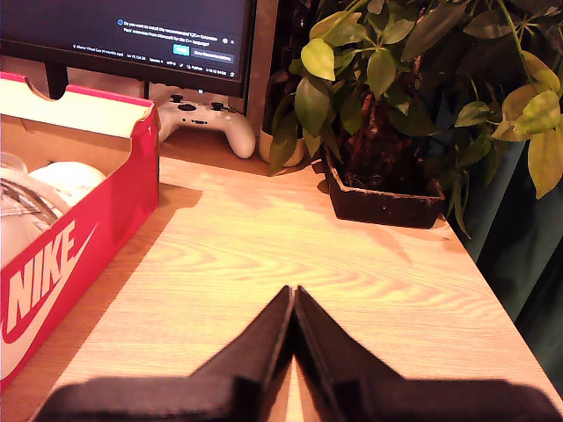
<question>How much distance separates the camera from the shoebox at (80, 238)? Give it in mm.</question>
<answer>280 mm</answer>
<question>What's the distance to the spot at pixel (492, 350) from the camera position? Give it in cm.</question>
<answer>31.6 cm</answer>
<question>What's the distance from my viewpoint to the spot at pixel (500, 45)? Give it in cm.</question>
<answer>34.3 cm</answer>
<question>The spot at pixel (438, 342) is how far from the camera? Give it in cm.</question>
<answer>31.6 cm</answer>
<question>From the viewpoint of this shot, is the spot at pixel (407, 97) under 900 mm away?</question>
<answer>yes</answer>
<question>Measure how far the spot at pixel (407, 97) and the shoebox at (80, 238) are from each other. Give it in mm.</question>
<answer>318 mm</answer>
